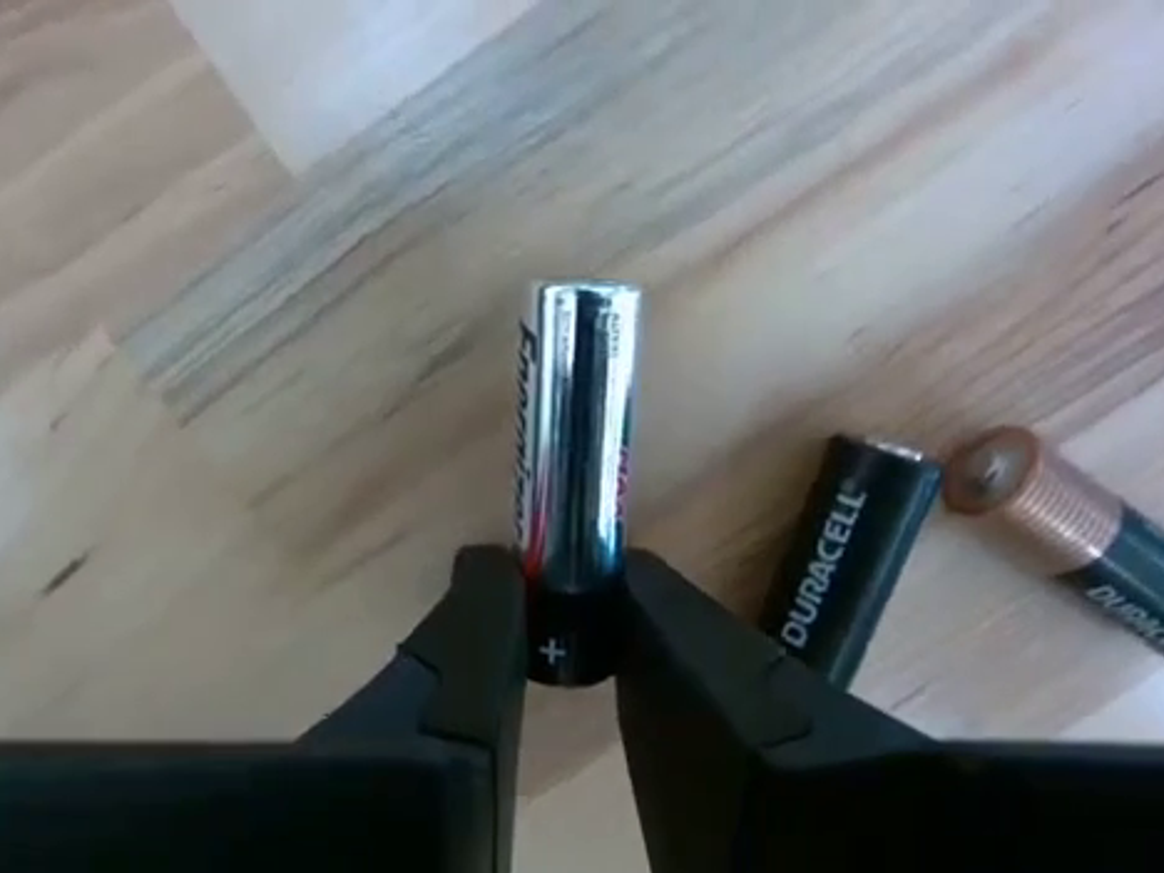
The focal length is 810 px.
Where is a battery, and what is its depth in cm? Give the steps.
Location: (1103, 548)
Opposite edges: (1081, 593), (1136, 513)
Span in the image = √((1136 − 1081)² + (593 − 513)²) = 97 px
True span ≈ 1.2 cm
Depth = focal length × true span ÷ span in the image = 810 × 1.2 ÷ 97 = 10.0 cm
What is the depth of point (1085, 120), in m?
0.098
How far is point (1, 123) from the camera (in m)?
0.086
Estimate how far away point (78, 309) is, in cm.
9.2
